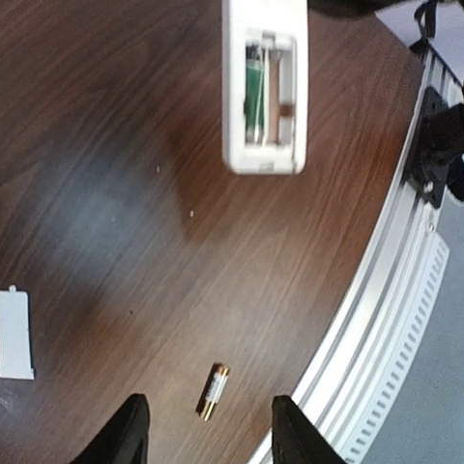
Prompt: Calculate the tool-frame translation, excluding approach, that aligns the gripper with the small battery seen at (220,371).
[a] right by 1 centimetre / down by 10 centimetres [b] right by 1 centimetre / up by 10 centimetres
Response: a

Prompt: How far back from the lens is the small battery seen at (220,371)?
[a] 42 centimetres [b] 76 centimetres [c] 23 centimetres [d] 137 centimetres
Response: c

